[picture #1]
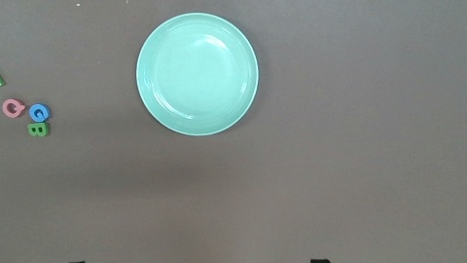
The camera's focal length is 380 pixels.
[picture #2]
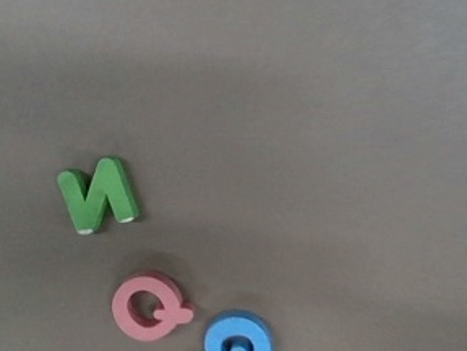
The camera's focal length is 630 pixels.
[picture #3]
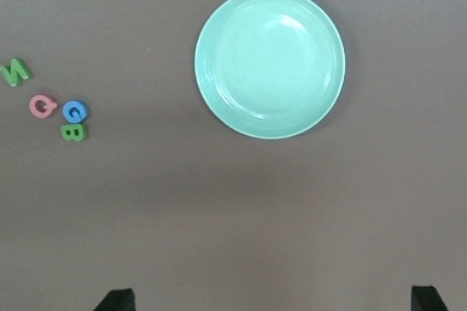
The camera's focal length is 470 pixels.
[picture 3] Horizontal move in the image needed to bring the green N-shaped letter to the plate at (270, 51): right.
